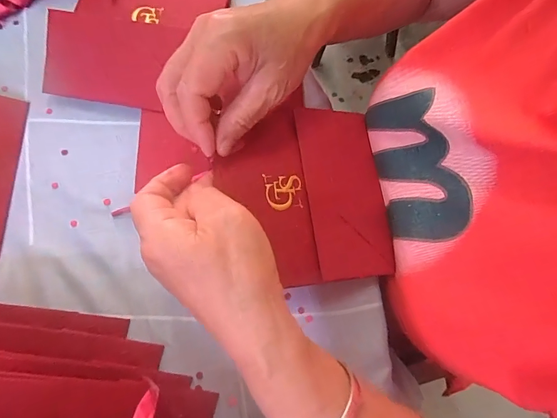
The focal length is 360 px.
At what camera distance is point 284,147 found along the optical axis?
276 mm

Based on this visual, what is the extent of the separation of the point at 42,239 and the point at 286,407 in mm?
232

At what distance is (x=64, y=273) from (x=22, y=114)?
14.9cm

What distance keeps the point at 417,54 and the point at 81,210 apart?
11.44 inches

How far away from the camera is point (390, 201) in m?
0.278

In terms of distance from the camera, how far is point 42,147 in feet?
1.020

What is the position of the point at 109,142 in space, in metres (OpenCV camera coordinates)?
(-0.146, -0.057, 0.313)

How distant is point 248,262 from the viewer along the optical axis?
178mm

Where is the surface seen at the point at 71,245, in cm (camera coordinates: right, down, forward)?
(-16.4, 2.9, 28.7)

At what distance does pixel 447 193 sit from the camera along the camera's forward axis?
23.9 centimetres

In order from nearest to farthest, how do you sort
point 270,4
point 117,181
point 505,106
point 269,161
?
point 505,106, point 270,4, point 269,161, point 117,181

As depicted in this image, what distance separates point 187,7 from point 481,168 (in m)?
0.292

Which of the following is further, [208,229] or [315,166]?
[315,166]

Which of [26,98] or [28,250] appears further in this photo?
[26,98]

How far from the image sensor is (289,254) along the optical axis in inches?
10.29

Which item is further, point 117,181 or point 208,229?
point 117,181

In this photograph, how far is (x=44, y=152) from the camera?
12.18 inches

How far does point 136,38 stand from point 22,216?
0.174m

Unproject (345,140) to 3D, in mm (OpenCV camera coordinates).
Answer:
(55, -56, 297)

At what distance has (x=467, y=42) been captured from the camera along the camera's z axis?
235mm

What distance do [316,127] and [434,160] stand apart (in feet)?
0.303

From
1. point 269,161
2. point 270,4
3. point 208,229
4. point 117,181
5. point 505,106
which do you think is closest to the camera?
point 208,229

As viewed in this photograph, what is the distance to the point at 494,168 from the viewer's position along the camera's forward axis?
20.3 cm
